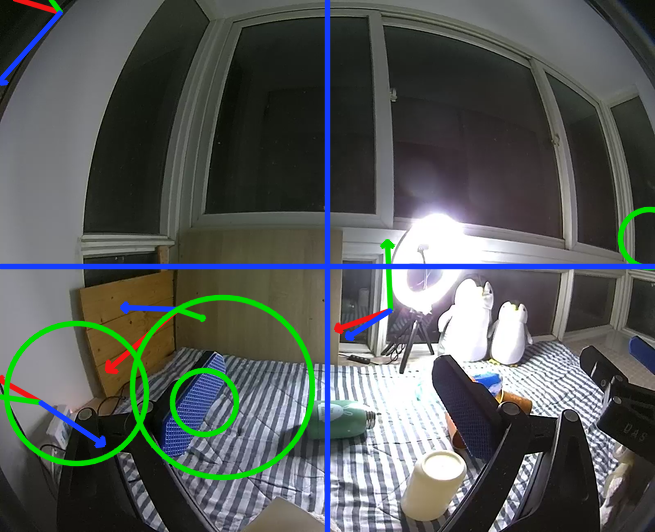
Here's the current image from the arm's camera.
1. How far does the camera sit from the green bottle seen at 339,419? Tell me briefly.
That's 393 mm.
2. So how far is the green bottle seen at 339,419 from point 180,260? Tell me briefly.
Roughly 714 mm in a straight line.
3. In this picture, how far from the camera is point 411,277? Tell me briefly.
I'd estimate 747 mm.
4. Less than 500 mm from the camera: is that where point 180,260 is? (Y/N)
N
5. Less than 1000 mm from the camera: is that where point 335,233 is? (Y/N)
Y
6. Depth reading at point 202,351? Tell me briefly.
Looks like 706 mm.
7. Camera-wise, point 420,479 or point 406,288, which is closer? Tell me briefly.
Point 420,479 is closer to the camera.
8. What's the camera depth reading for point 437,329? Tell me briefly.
Close to 816 mm.
